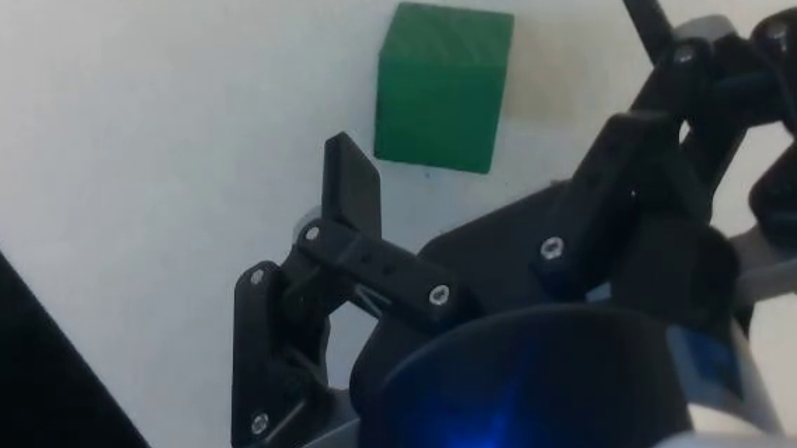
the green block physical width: 2 inches.
